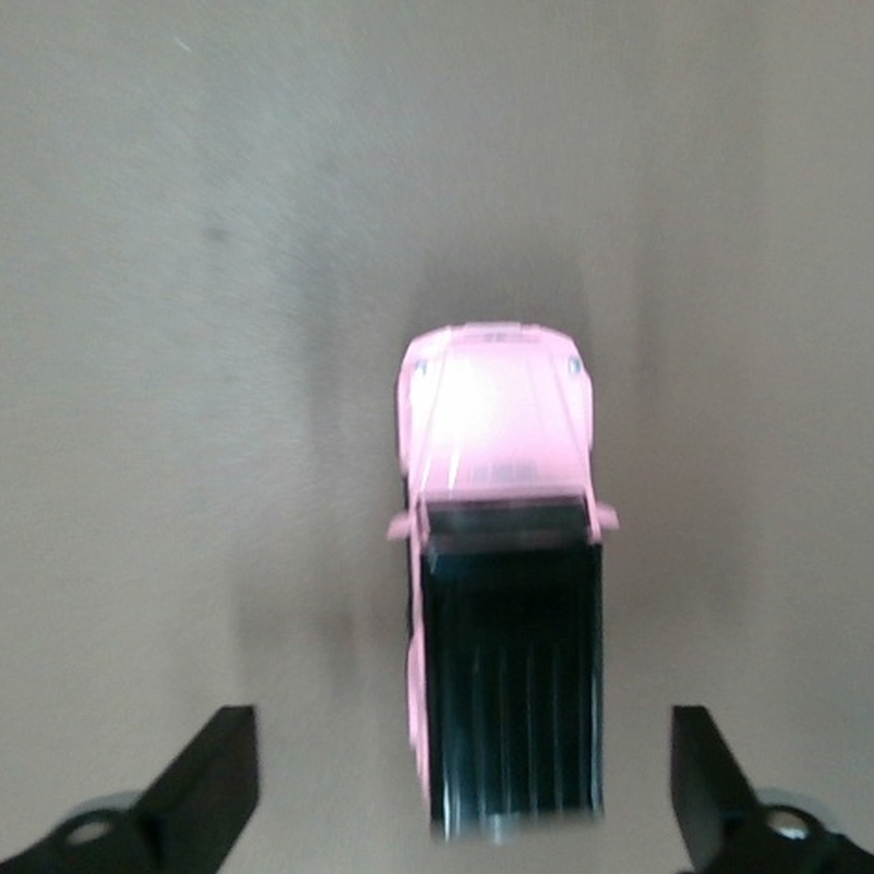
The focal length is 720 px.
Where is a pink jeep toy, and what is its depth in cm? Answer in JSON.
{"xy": [501, 523], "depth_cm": 14.6}
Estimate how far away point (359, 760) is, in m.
0.21
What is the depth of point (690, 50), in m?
0.20
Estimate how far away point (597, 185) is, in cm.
20.0
